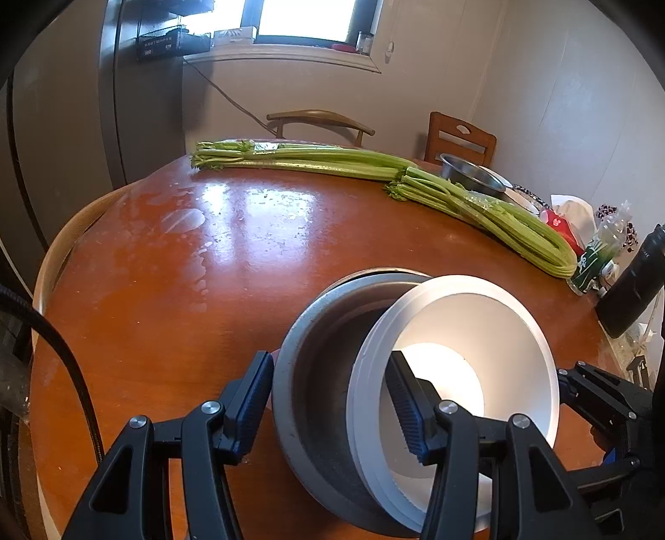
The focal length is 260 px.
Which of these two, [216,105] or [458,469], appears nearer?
[458,469]

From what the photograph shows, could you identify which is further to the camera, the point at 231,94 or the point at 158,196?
the point at 231,94

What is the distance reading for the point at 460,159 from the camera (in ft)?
1.729

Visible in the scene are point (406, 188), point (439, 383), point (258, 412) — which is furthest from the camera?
point (406, 188)

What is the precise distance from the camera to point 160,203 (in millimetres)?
308

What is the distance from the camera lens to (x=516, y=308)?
3.95 inches

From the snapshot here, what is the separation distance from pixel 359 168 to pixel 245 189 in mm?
200

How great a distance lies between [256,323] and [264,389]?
0.120 m

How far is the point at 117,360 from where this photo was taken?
14.8 cm

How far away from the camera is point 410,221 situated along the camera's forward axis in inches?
14.69

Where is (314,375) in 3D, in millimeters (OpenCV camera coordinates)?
(-8, 48, 111)

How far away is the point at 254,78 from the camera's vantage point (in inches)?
35.63

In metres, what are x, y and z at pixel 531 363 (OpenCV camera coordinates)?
(0.098, 0.043, 0.093)

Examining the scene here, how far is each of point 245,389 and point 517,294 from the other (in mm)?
371

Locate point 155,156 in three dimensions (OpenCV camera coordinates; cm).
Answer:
(-66.5, -44.3, 74.5)

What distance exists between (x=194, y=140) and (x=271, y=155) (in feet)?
3.188

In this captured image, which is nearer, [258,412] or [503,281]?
[258,412]

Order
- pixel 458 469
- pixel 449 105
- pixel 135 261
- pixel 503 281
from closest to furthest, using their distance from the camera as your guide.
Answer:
pixel 458 469 → pixel 135 261 → pixel 503 281 → pixel 449 105

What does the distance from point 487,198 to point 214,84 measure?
1188 millimetres

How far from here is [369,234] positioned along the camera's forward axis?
1.070 ft

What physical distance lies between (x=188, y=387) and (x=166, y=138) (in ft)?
3.551

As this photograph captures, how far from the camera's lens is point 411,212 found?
15.61 inches

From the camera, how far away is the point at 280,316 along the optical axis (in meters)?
0.214
